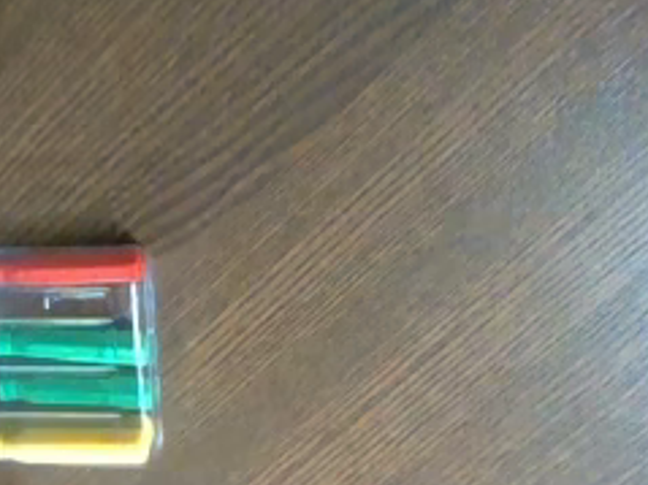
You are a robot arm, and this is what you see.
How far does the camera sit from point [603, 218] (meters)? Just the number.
0.281
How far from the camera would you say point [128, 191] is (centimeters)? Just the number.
28.3
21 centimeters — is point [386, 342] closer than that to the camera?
no
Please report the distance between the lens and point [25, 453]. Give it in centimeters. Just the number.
29.5
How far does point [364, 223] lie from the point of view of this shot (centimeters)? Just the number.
28.4
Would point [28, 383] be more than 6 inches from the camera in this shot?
yes
